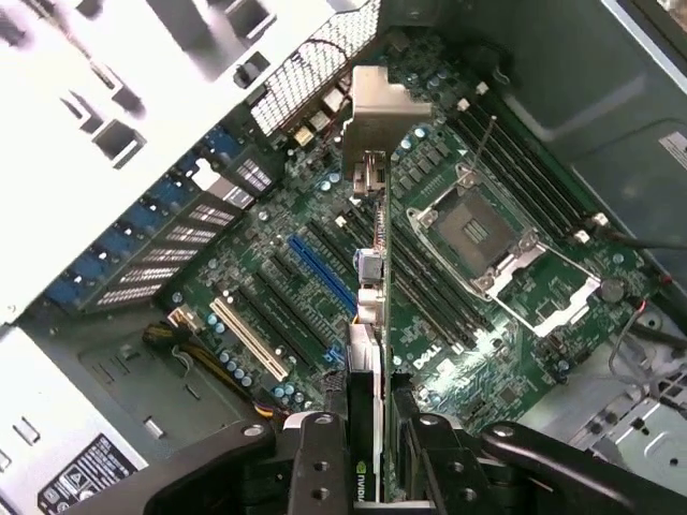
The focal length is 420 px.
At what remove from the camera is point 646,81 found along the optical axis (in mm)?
231

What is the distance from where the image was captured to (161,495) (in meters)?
0.076

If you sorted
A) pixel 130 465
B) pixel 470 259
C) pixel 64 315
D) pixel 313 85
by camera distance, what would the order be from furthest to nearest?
pixel 470 259
pixel 313 85
pixel 64 315
pixel 130 465

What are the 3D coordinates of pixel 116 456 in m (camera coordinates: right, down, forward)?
(-0.115, 0.099, 0.212)

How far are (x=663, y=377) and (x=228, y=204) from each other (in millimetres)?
389

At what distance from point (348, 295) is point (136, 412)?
0.176 meters

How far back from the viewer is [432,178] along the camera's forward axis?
353 mm

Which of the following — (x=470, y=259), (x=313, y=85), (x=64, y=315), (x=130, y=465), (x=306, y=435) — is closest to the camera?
(x=306, y=435)

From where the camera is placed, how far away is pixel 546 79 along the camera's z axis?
29.8 centimetres

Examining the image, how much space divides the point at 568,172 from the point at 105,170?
0.400 metres

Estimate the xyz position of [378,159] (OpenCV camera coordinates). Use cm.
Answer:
(1.3, -3.6, 14.9)

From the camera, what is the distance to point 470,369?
35.5cm

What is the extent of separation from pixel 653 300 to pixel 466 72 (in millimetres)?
258

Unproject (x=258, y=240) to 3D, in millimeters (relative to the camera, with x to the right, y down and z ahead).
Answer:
(-71, -18, 355)

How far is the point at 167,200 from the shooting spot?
0.239 meters

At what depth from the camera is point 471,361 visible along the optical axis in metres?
0.355

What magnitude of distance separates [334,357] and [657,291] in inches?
11.25

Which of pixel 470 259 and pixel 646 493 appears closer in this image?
pixel 646 493

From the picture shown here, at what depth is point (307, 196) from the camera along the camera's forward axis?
0.355 metres

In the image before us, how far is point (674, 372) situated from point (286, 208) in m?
0.344

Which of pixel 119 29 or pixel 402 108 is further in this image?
pixel 119 29

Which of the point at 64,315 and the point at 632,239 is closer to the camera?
the point at 64,315

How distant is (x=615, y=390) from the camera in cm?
37.0
